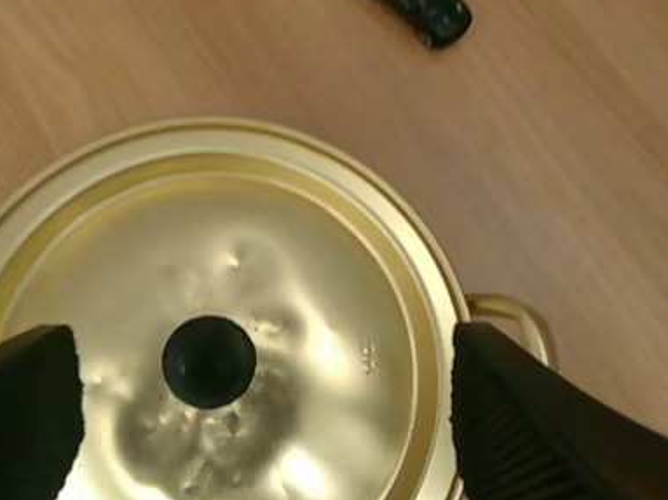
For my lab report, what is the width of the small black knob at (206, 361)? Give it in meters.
0.026m, roughly.
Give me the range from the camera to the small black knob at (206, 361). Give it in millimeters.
Approximately 186mm.
